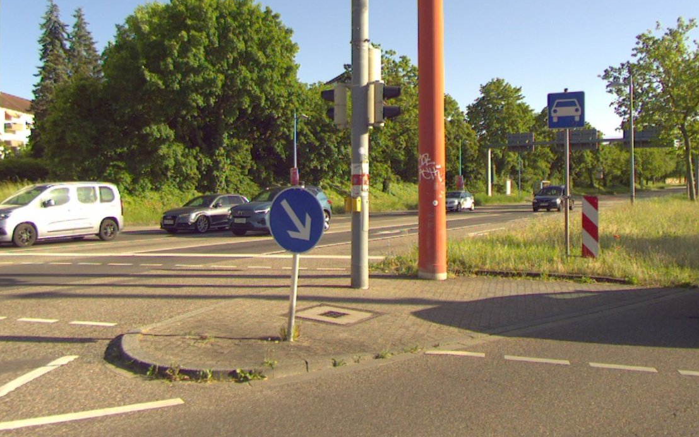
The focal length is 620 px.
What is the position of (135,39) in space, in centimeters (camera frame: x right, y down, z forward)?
(-1292, -1035, 3609)

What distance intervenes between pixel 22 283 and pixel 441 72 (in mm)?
7214

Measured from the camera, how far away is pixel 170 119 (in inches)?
1620

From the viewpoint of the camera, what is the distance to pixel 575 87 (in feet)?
35.3

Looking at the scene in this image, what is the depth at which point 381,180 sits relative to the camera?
57185 mm

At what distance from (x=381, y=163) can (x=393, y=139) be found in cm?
652

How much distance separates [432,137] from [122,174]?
27.2 meters

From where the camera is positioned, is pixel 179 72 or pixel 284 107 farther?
pixel 284 107

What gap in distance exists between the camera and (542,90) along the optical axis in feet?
35.1

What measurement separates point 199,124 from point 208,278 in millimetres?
32365

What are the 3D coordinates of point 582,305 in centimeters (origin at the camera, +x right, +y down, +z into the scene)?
(285, 101, 799)

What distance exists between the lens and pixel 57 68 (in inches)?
2335

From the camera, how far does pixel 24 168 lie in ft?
131

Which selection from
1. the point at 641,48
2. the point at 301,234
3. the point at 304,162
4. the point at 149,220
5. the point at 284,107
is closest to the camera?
the point at 301,234

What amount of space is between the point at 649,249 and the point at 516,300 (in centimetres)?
461

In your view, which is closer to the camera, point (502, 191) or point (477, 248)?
point (477, 248)

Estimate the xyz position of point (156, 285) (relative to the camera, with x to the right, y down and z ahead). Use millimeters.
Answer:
(-2809, 941, 8964)

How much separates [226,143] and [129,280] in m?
29.7

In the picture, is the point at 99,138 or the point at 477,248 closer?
the point at 477,248

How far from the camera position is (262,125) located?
47.5m

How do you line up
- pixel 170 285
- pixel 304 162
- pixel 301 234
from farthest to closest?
1. pixel 304 162
2. pixel 170 285
3. pixel 301 234

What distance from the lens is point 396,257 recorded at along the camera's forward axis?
11.2m

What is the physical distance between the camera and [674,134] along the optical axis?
135 ft
